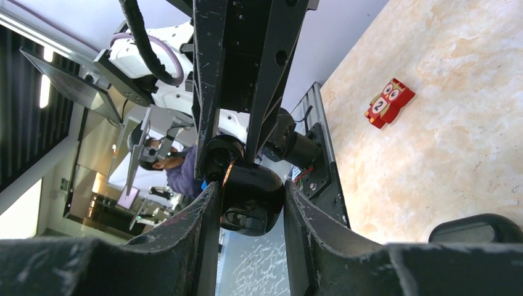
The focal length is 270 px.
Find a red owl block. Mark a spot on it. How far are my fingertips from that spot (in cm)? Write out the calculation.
Where the fingertips would meet: pixel (254, 186), depth ≈ 14.9 cm
Red owl block: pixel (387, 103), depth ≈ 39.1 cm
Ahead = object depth - fingertip depth = 39.1 - 14.9 = 24.2 cm
Right of the fingertips ≈ 19.0 cm
Down from the fingertips ≈ -8.9 cm
Total distance = √(ahead² + right² + down²) = √(24.2² + 19.0² + (-8.9)²) = 32.0 cm
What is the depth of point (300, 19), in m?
0.154
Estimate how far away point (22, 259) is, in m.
0.032
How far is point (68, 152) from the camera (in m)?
4.159
